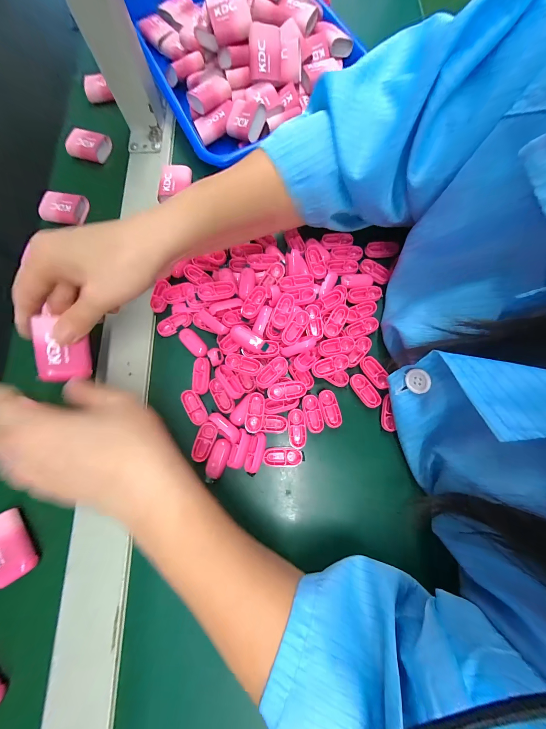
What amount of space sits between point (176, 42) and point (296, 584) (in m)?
0.591

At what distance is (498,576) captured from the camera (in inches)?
5.81

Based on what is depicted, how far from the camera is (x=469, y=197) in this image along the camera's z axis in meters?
0.171

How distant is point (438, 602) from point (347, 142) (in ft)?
1.034

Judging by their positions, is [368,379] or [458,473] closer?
[458,473]

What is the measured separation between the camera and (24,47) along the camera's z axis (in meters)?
0.355

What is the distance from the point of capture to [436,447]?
197mm

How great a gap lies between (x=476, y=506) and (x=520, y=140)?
215mm

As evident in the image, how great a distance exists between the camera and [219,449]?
0.750 ft

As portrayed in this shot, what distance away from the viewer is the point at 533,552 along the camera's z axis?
13.5cm

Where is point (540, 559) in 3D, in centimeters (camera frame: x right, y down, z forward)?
(13.4, 9.8, 13.1)

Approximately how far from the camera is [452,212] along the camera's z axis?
18.2 centimetres

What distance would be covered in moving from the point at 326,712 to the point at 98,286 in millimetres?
270

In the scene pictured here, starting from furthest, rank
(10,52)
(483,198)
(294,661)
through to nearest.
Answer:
(10,52) → (483,198) → (294,661)

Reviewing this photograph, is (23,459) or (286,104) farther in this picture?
(286,104)

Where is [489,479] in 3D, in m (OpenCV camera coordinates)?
(0.134, 0.071, 0.162)

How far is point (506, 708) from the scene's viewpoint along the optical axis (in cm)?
9.4

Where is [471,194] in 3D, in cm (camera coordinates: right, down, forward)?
(12.9, -11.0, 17.0)

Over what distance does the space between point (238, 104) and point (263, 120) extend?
0.123 ft

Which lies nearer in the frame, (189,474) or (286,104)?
(189,474)

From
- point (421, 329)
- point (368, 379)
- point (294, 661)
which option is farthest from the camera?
point (368, 379)

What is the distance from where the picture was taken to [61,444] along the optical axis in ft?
0.483

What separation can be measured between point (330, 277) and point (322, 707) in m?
0.293
